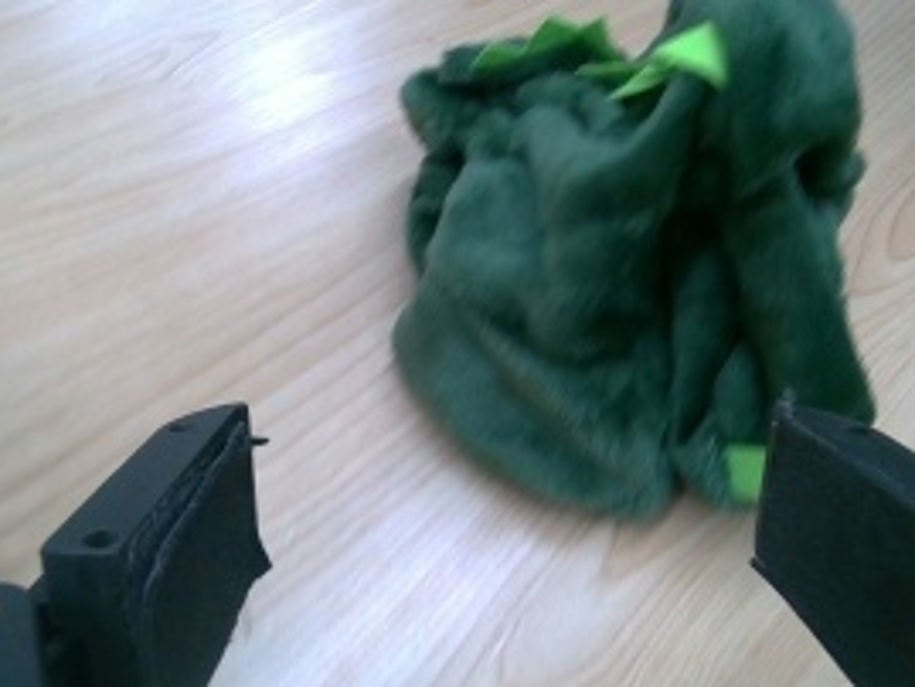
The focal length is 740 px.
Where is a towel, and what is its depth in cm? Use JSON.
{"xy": [634, 270], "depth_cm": 18.1}
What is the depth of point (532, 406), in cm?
20.8
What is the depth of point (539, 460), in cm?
21.0
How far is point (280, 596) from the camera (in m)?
0.198
